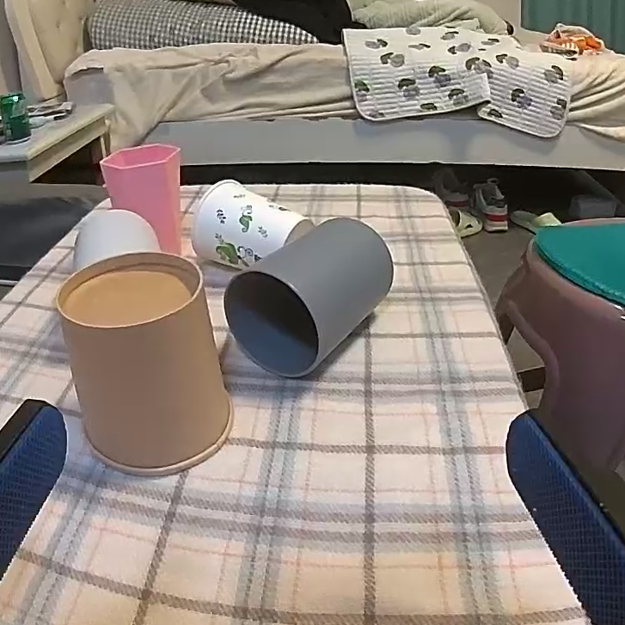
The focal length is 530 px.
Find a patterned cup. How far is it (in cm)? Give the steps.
Position in the image: (246, 223)
Edges: (226, 264), (261, 195)
Apparent size = sqrt((261 - 226)^2 + (264 - 195)^2) = 77 px
Physical size: about 6.1 cm
Depth = focal length * physical size / apparent size = 530 * 6.1 / 77 = 42.0 cm
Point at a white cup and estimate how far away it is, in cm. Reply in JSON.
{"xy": [116, 236], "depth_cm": 34.8}
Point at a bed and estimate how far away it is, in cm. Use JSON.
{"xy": [376, 89], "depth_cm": 143.9}
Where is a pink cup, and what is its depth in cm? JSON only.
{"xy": [142, 191], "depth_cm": 42.4}
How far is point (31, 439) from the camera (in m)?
0.091
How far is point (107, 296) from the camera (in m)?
0.251
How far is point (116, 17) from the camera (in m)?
1.636
